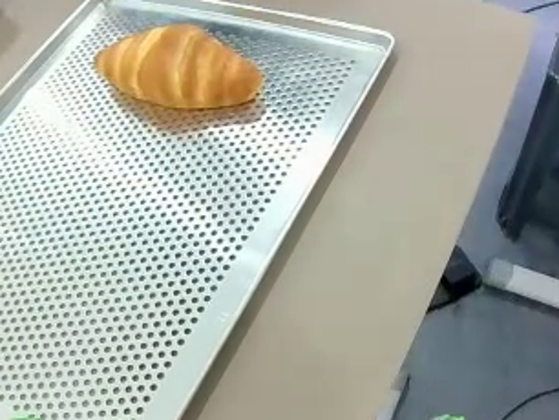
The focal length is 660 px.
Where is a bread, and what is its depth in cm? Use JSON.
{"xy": [179, 66], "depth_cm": 47.7}
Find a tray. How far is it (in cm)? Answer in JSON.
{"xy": [90, 287], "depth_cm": 43.6}
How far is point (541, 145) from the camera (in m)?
1.12
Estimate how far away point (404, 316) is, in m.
0.38
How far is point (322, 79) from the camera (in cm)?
49.5
